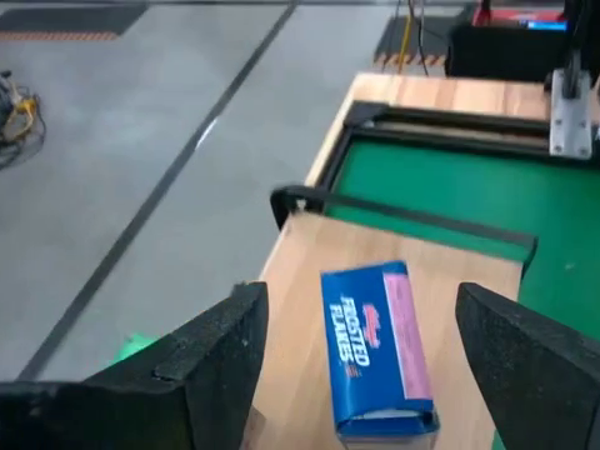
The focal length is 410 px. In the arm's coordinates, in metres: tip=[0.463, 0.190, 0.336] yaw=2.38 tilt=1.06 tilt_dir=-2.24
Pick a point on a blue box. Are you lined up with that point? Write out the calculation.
Blue box: at (375, 350)
Where the gripper would land if it went straight down: (380, 384)
Offset right in the image: about 0.000 m
Offset up in the image: about 0.013 m
Image right, in the arm's axes = (cos(yaw), sin(yaw)) = (cos(2.38), sin(2.38)) = (-0.724, 0.690)
Image up, in the arm's axes = (-sin(yaw), cos(yaw)) = (-0.690, -0.724)
Move = offset right * image right + offset up * image up = 0.000 * (-0.724, 0.690) + 0.013 * (-0.690, -0.724) = (-0.009, -0.009) m
Goal = tip + move = (0.463, 0.190) + (-0.009, -0.009) = (0.454, 0.181) m
Distance to move = sqrt((-0.009)^2 + (-0.009)^2) = 0.013 m
Lined up (within 0.02 m)? 0.013 < 0.02, so yes
